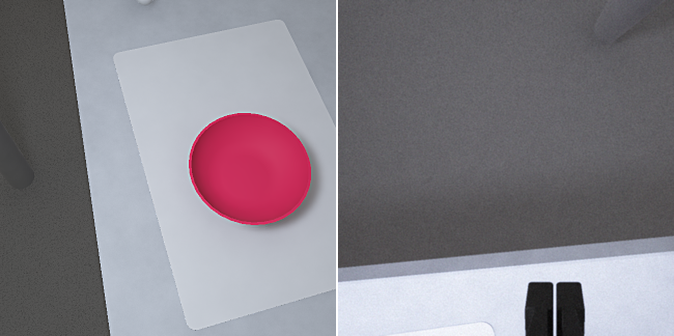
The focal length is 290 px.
Is pixel (342, 92) further back in the scene than pixel (428, 325)?

yes

If you stretched a string from pixel (369, 23) straight to pixel (462, 180), how long would it be, in centimetres? Number only.

66.0

How far do you reckon pixel (491, 168) is from pixel (526, 6), in centimetres? Number only.

61.2

